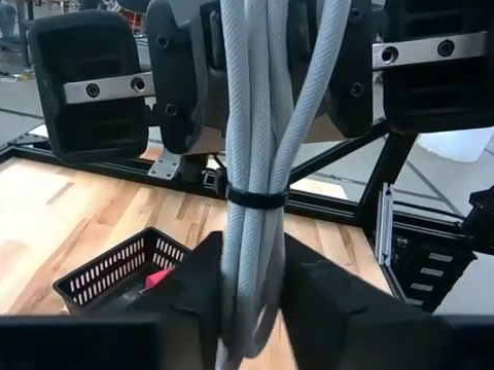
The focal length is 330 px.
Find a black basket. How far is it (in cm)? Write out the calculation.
Location: (103, 286)
Edge pixels: (68, 308), (177, 241)
Span in the image = sqrt((177 - 68)**2 + (308 - 241)**2) = 128 px
True span ~ 15.3 cm
Depth = focal length * true span / span in the image = 330 * 15.3 / 128 = 39.4 cm
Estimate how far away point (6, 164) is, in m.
0.642
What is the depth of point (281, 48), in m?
0.071
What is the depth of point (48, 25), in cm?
13.6
